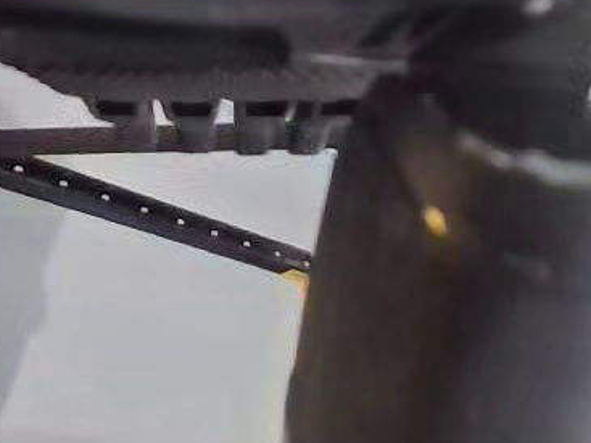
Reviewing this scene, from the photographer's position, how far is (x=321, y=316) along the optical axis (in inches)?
2.72

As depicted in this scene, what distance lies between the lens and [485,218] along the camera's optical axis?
1.89 inches

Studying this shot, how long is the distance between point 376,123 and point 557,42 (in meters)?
0.020

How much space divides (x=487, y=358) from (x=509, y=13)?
36 millimetres

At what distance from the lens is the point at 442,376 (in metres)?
0.053

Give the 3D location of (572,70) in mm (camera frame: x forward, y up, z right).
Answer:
(53, 16, 28)

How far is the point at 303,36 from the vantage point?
5.6cm

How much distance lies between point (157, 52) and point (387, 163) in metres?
0.032

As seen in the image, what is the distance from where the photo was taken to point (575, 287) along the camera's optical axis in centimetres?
4.7

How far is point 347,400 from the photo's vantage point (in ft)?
0.212

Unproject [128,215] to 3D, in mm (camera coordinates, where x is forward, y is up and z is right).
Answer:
(560, 7, -204)

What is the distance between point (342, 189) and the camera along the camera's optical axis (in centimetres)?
6.2

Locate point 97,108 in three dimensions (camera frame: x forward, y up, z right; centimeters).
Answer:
(9.2, 2.3, -4.0)

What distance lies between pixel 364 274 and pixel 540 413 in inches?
0.83

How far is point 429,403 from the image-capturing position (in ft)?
0.178

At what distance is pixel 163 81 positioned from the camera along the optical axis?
0.069 metres

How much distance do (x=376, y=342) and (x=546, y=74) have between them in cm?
3.4

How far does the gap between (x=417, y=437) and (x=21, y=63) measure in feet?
0.217
